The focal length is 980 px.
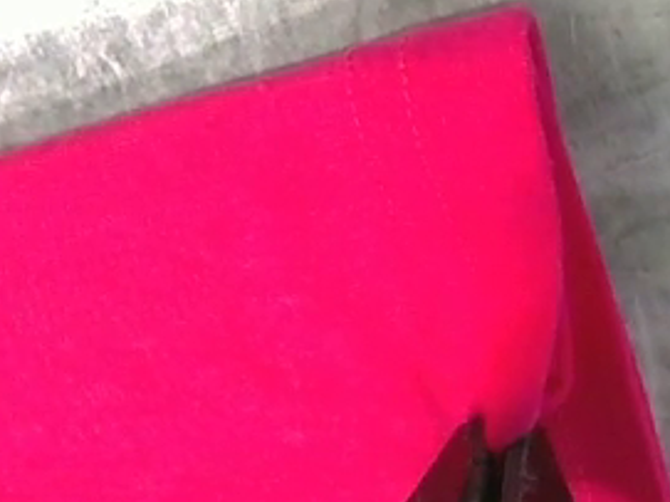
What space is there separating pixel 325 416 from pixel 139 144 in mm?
48

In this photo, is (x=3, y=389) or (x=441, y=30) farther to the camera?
(x=3, y=389)

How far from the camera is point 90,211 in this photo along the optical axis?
0.15 metres

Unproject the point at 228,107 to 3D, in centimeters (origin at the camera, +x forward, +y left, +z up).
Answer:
(13.8, 1.3, 1.9)

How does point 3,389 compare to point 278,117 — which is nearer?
point 278,117

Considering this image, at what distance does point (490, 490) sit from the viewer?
0.11 meters

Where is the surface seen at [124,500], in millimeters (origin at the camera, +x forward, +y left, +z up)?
(165, 34, -41)

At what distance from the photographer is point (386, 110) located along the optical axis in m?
0.13

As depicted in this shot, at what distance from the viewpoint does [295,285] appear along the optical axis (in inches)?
5.69

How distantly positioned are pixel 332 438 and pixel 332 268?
29 millimetres

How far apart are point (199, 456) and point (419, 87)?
2.73 inches

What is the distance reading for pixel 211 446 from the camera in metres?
0.16

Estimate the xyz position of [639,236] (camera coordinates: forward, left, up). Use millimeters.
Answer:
(135, -43, 2)

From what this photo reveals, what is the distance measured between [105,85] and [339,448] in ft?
0.20

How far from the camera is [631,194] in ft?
0.44

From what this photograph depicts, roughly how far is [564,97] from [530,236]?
19 millimetres

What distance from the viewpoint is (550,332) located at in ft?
0.45

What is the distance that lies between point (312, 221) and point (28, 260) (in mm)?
43

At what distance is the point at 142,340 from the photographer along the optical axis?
0.15m

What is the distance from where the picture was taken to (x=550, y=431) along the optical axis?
144 mm
